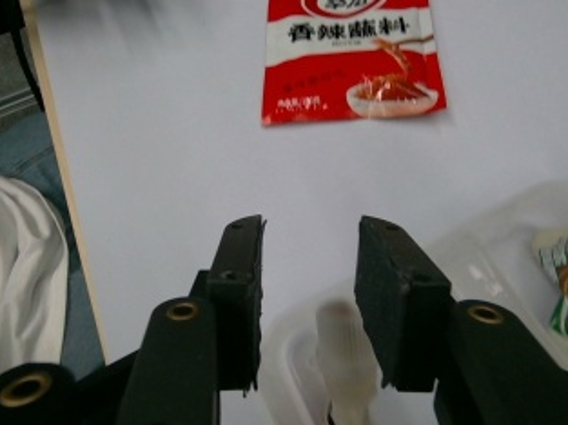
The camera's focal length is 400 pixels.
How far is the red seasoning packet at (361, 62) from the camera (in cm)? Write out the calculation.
True span ~ 15.3 cm
Edge pixels: (267, 62), (438, 62)
Span in pixels = 438 - 267 = 171 px
Depth = focal length * true span / span in pixels = 400 * 15.3 / 171 = 35.8 cm
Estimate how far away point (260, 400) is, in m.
0.263
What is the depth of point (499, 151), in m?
0.317
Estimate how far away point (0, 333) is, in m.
0.383
